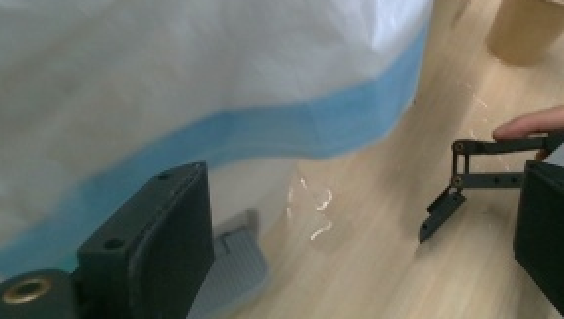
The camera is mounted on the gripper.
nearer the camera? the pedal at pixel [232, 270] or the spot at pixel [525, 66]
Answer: the pedal at pixel [232, 270]
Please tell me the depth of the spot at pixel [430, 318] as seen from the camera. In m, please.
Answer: 0.262 metres
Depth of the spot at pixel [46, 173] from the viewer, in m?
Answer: 0.110 metres
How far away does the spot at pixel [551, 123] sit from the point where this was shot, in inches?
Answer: 9.2 inches
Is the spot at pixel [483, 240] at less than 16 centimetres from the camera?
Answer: no
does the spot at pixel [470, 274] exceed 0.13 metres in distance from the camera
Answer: yes
